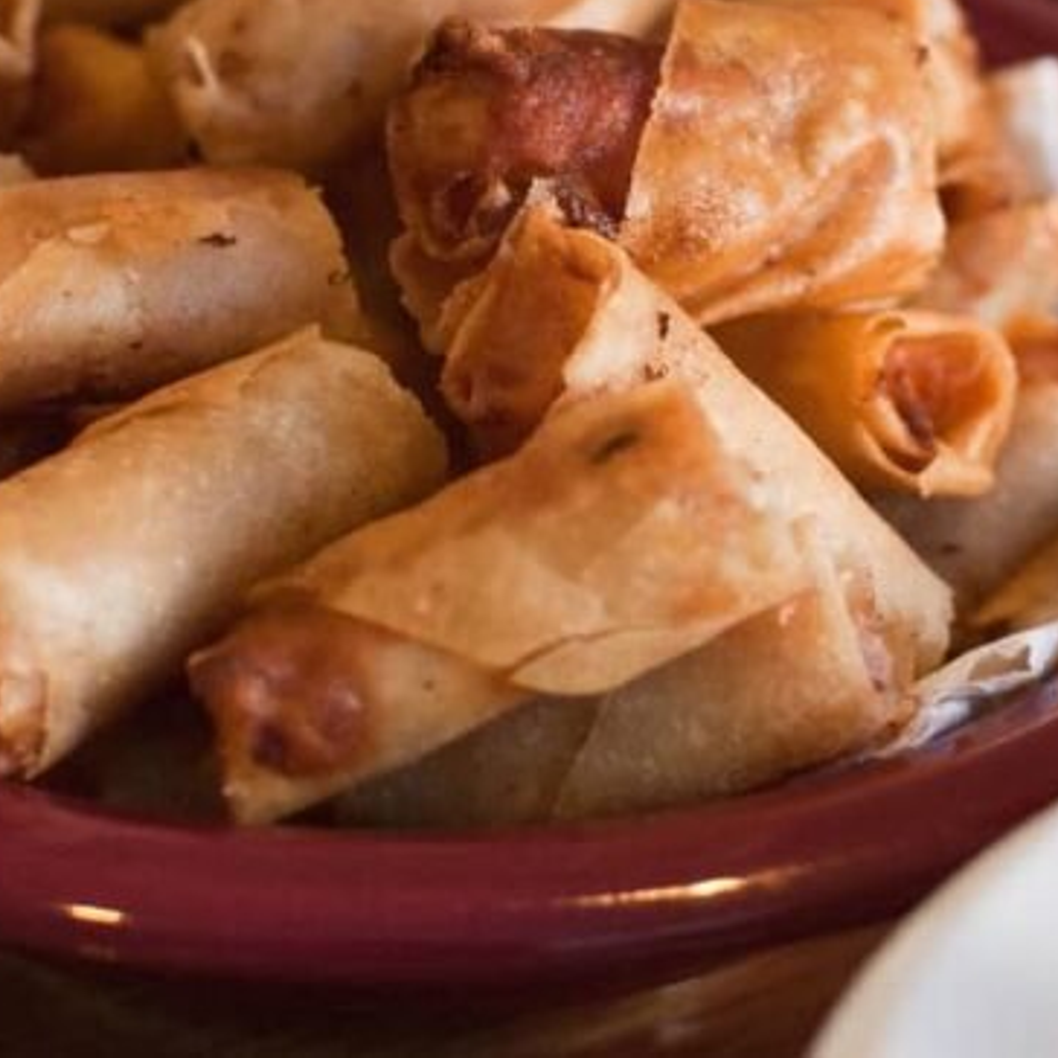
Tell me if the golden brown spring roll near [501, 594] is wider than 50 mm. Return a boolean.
False
